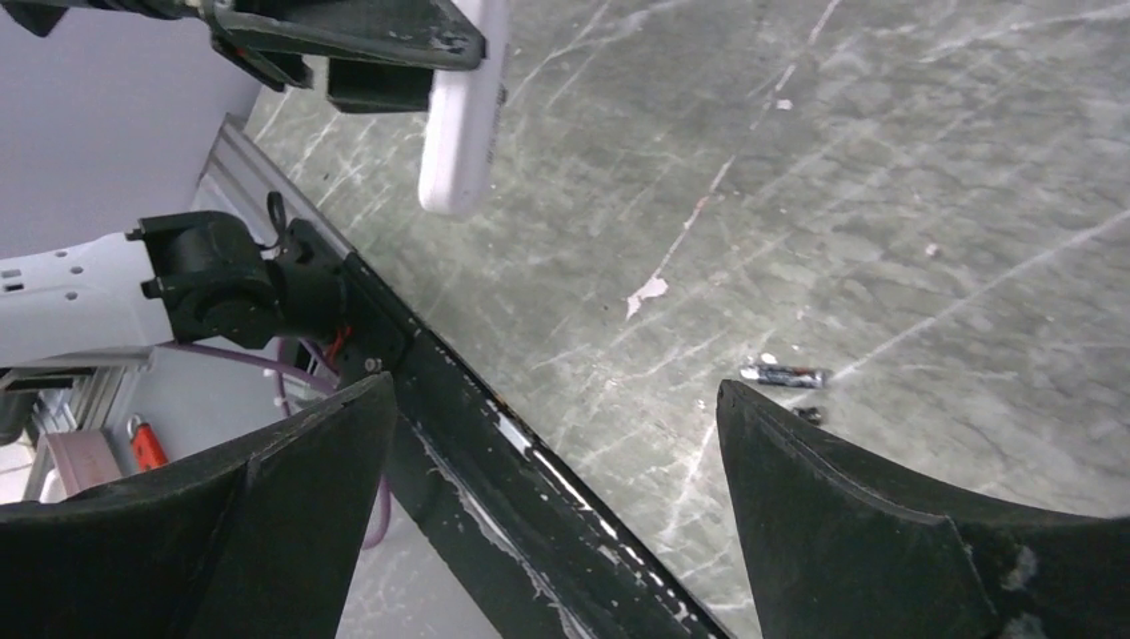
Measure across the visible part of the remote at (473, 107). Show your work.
Real size: about 2.6 cm
Edge pixels: (430, 101), (499, 111)
Size in the image = sqrt((499 - 430)^2 + (111 - 101)^2) = 70 px
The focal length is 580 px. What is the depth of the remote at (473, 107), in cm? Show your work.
Distance = focal length * real size / size in the image = 580 * 2.6 / 70 = 21.5 cm
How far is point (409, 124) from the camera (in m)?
0.482
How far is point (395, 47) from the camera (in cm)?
19.7
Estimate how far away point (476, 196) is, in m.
0.220
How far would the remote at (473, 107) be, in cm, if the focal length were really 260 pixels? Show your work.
Distance = focal length * real size / size in the image = 260 * 2.6 / 70 = 9.7 cm
